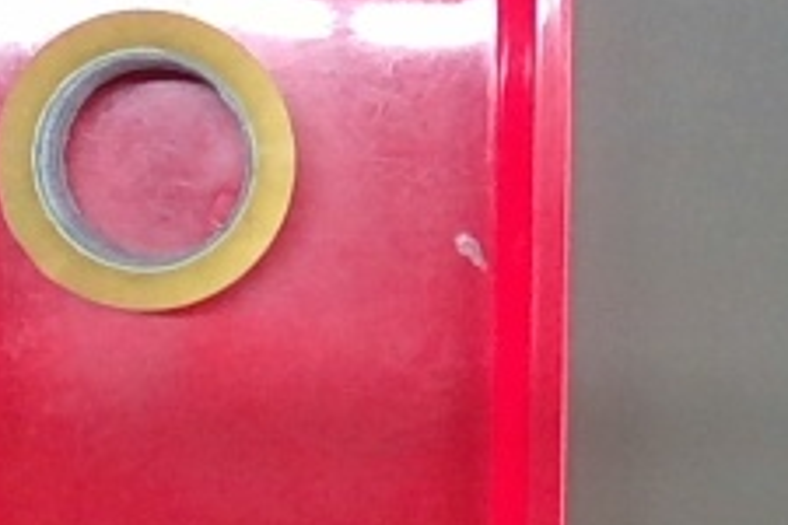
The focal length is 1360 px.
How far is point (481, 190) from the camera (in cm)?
54.6
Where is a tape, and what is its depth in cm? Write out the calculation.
Location: (22, 169)
Edge pixels: (145, 12), (145, 309)
Size in pixels = 309 - 12 = 297 px
True size ≈ 10.9 cm
Distance from the camera = focal length × true size / size in pixels = 1360 × 10.9 / 297 = 49.9 cm
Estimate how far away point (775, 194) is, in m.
0.545
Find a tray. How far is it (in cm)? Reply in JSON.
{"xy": [229, 481], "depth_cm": 55.9}
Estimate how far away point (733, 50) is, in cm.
54.1
